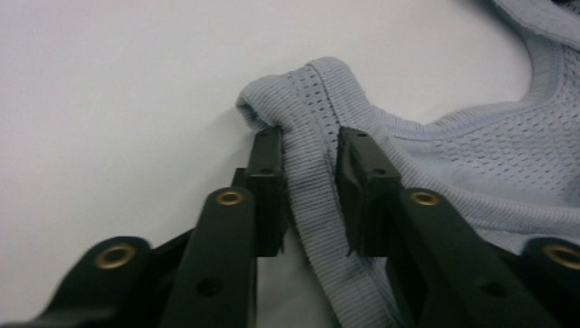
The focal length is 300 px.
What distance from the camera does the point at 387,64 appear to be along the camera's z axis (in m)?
0.139

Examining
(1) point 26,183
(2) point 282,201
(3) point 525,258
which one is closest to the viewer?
(3) point 525,258

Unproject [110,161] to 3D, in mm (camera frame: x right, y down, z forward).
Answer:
(-68, -1, 111)

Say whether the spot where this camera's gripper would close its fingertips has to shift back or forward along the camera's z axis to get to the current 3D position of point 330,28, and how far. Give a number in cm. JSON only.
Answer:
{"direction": "forward", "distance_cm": 3.9}

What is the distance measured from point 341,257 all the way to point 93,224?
84mm

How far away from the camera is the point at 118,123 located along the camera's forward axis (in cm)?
11.7

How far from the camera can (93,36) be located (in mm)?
134

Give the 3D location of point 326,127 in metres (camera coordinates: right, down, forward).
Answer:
(0.013, -0.013, 0.106)

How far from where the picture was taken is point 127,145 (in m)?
0.114

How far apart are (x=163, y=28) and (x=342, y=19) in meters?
0.087

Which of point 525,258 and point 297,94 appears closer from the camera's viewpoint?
point 525,258

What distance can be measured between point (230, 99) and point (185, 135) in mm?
24

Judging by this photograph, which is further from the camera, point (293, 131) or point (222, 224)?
point (293, 131)

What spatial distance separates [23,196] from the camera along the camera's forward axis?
0.340 feet

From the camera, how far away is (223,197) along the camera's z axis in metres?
0.074

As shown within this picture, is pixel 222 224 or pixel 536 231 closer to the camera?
pixel 222 224

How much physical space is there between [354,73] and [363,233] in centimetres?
8.3

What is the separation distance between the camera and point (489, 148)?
0.366 ft

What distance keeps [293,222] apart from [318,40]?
3.62 inches

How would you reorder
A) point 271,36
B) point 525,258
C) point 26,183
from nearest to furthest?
point 525,258
point 26,183
point 271,36

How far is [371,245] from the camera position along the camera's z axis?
0.080 metres

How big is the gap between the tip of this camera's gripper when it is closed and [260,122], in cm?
2.0

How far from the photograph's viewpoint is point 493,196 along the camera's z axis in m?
0.106

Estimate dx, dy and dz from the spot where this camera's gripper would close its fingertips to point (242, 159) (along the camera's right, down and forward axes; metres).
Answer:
(-0.023, 0.003, 0.007)

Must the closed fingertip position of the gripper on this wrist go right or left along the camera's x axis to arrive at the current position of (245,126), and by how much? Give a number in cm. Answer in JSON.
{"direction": "left", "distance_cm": 2.2}

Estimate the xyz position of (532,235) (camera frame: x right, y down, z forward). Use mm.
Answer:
(82, 24, 99)

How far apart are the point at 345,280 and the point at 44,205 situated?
105mm
